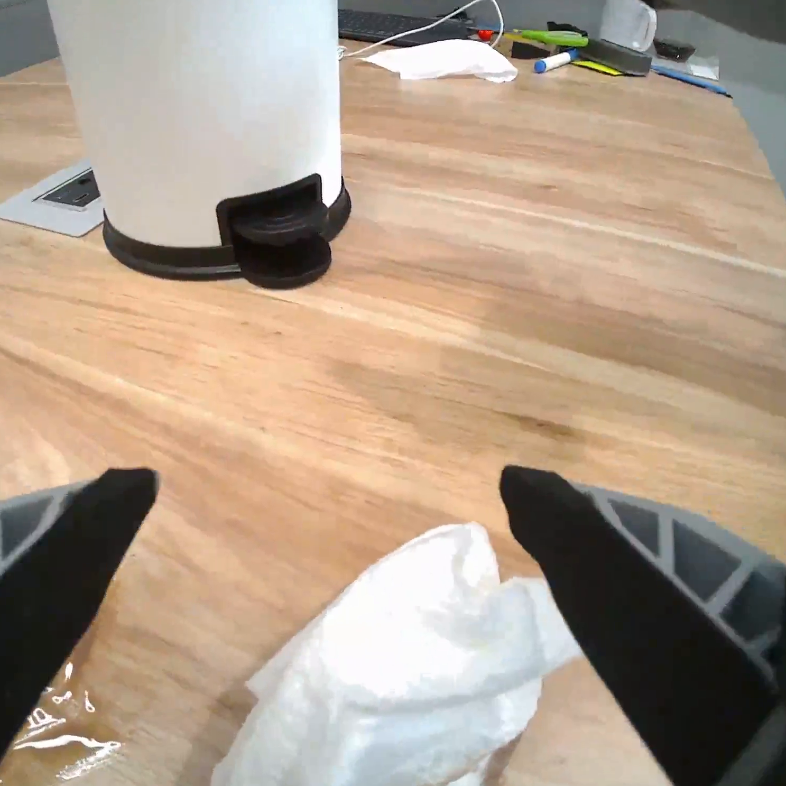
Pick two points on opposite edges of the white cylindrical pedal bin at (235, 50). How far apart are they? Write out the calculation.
True size ≈ 15.6 cm
Endpoints: (62, 58), (336, 46)
Apparent size = √((336 - 62)² + (58 - 46)²) = 274 px
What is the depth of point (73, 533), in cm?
8.0
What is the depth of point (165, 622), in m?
0.167
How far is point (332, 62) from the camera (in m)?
0.299
